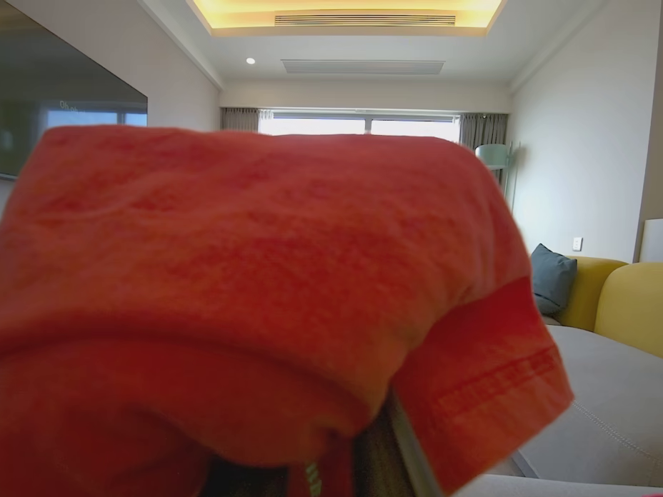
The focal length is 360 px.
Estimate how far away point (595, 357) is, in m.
1.00
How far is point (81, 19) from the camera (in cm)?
169.6
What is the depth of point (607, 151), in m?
1.85
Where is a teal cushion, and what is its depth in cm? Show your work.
Pixel: (553, 266)
Edge pixels: (554, 253), (554, 314)
Size in pixels = 314 - 253 = 61 px
Actual size ≈ 29.0 cm
Distance = focal length * actual size / size in pixels = 360 * 29.0 / 61 = 171.1 cm
